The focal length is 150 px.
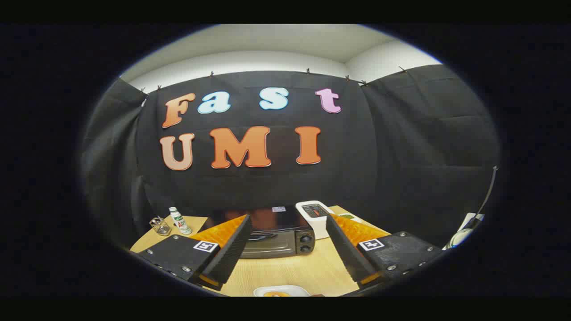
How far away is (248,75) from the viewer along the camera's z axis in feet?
2.750

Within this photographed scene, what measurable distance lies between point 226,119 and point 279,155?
44.7 cm

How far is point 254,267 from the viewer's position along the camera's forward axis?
1.259ft

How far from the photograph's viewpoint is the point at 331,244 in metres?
0.532

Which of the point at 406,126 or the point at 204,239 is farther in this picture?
the point at 406,126

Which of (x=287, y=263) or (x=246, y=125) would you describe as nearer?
(x=287, y=263)

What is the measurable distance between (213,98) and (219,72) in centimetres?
49.9

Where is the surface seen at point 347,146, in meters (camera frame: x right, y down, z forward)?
(0.426, -0.165, 1.000)

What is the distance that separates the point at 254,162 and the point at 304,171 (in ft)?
1.078

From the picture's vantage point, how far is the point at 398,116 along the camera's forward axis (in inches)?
32.23

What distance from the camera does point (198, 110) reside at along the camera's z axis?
79.3 centimetres

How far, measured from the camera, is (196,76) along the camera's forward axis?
90.4 centimetres

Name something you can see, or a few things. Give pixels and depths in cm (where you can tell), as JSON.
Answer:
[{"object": "white plate", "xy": [284, 289]}, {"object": "toaster oven", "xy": [274, 234], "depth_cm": 36.5}, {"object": "small white bottle", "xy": [180, 221], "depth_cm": 48.9}, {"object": "pale wooden desk", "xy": [290, 269], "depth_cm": 37.8}, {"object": "white appliance", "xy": [316, 218], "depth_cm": 51.8}, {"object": "clear glass holder", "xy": [160, 226]}]

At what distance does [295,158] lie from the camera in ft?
3.066

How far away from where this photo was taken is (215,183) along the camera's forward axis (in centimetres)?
85.9

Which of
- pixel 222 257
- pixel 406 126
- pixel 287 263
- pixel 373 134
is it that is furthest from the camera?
pixel 373 134

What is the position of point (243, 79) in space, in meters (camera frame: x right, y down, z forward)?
(-0.330, -0.722, 0.835)

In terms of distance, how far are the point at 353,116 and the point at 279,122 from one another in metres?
0.588
